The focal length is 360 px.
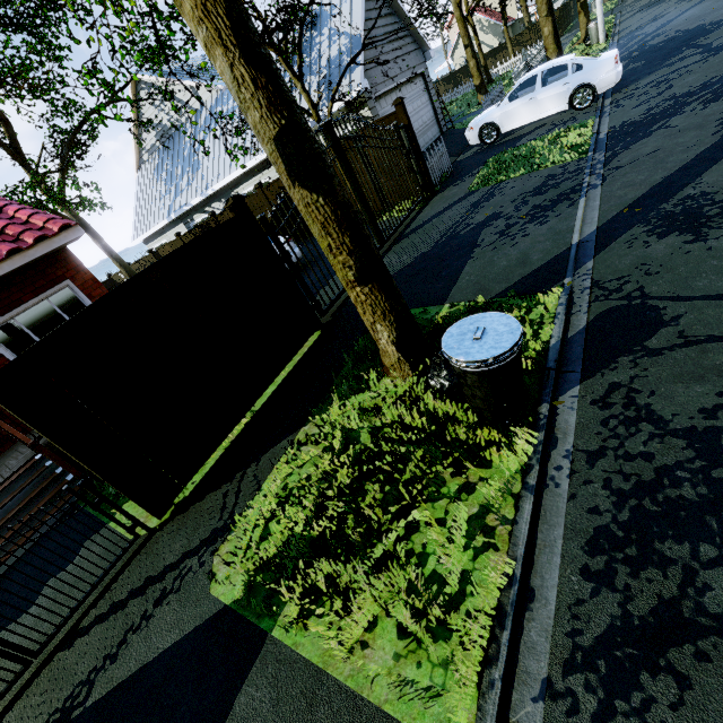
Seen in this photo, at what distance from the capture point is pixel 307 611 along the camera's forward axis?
2.88 m

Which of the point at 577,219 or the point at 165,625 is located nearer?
the point at 165,625

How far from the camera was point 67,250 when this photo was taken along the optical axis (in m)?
8.46

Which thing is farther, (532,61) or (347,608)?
(532,61)

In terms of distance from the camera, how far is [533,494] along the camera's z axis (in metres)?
2.80

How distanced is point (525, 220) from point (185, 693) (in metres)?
7.80

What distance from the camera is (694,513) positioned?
2.28m

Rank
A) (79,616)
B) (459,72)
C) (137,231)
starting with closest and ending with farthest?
(79,616)
(137,231)
(459,72)

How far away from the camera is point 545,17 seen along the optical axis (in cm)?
1341

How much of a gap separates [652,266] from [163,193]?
2302 centimetres

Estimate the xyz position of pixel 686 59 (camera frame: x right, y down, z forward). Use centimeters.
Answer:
(898, -836, 1000)

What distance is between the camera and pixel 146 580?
392 cm

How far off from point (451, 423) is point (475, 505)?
0.92 metres

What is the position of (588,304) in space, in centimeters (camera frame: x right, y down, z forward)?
(266, -67, 425)

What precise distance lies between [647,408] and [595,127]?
9386 millimetres

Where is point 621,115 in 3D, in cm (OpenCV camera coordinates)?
(641, -605, 890)

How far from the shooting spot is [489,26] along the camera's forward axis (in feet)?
134

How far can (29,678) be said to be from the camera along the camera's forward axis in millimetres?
3609

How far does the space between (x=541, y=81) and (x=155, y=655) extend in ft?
51.1

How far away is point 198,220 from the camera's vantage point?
19.3 metres

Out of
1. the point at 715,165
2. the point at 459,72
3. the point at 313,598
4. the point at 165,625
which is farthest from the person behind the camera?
the point at 459,72

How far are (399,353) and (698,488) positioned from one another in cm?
277
